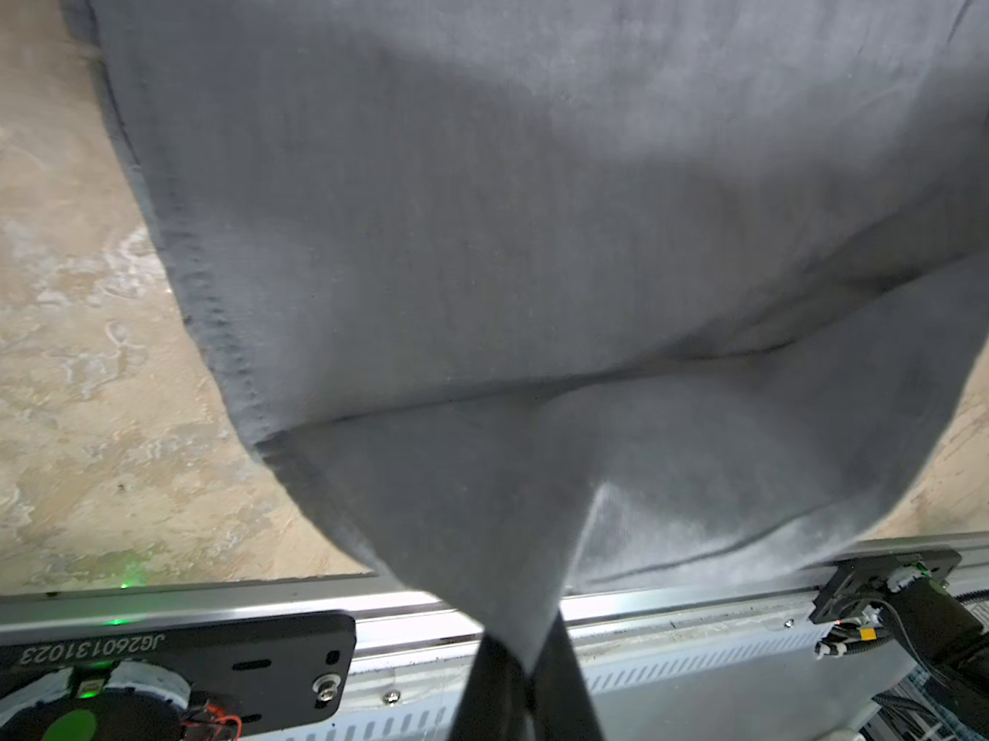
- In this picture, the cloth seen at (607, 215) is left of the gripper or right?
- right
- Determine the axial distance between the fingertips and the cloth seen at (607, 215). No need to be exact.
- about 10 centimeters
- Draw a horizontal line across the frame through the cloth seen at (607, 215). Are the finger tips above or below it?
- below
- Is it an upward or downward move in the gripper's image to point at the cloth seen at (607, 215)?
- up
